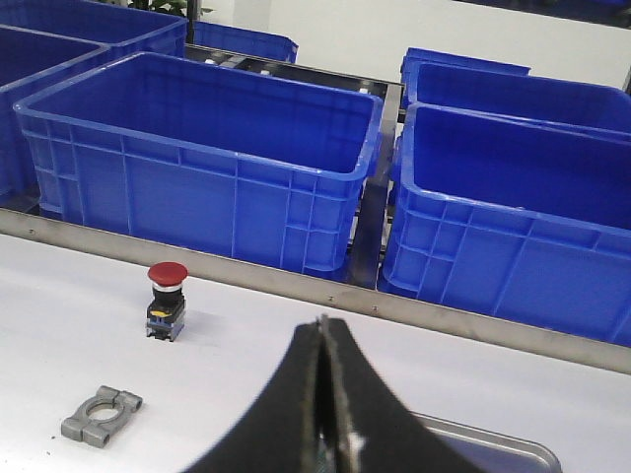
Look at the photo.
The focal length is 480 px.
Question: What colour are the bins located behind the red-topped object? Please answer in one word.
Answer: Blue

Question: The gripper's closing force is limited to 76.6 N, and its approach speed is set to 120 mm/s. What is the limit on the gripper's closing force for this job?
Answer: The gripper's closing force is limited to 76.6 N.

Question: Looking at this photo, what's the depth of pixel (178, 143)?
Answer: 55.5 centimetres from the camera.

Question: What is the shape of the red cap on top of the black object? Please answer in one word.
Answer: Round

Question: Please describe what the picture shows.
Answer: The picture shows a dark gripper over a white work surface holding a red-topped black component and a grey part with a ring-shaped centre, with several blue plastic bins behind them.

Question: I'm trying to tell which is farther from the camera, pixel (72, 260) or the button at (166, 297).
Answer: Probably pixel (72, 260).

